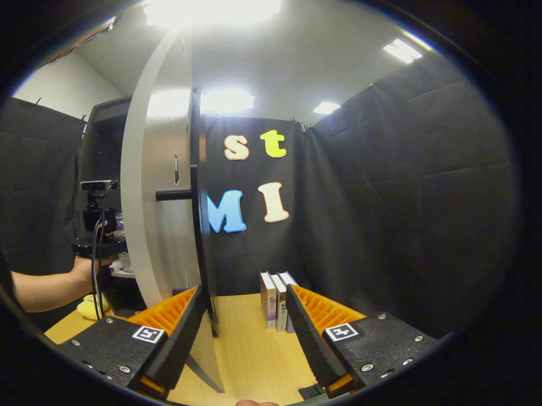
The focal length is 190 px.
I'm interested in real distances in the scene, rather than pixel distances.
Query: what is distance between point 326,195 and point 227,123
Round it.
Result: 110 centimeters
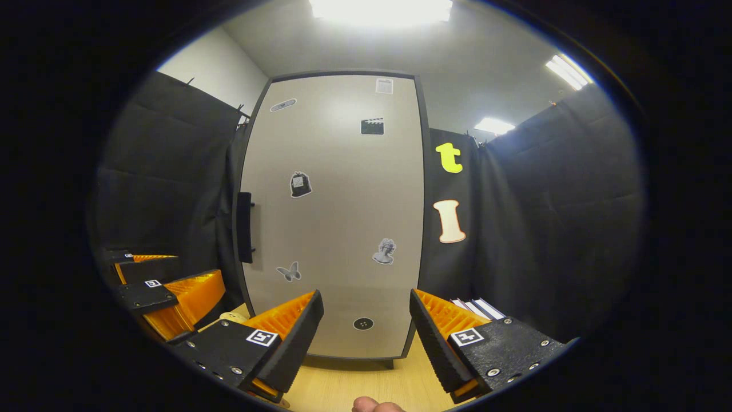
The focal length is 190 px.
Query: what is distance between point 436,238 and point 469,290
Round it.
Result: 44 centimeters
